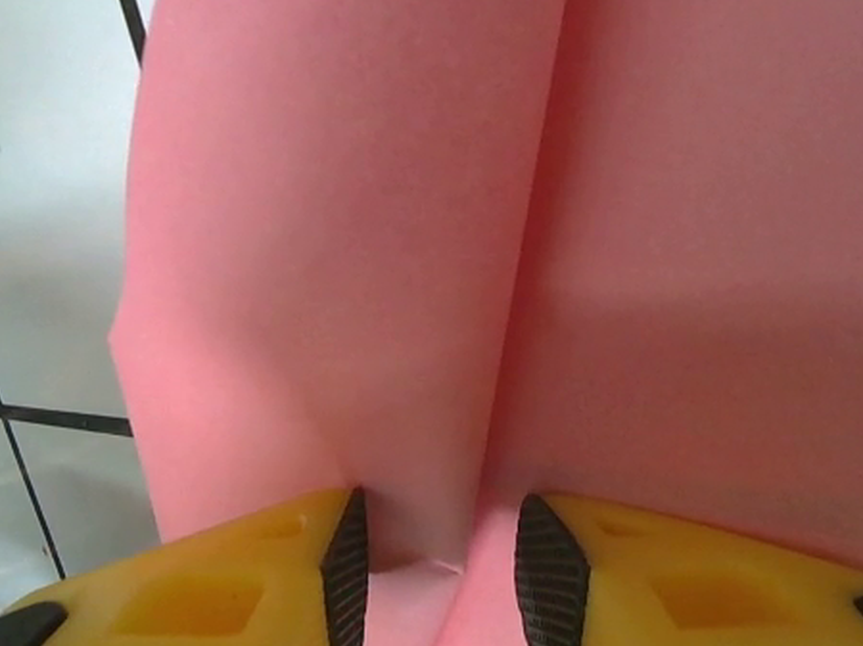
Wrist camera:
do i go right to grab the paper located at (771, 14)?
yes
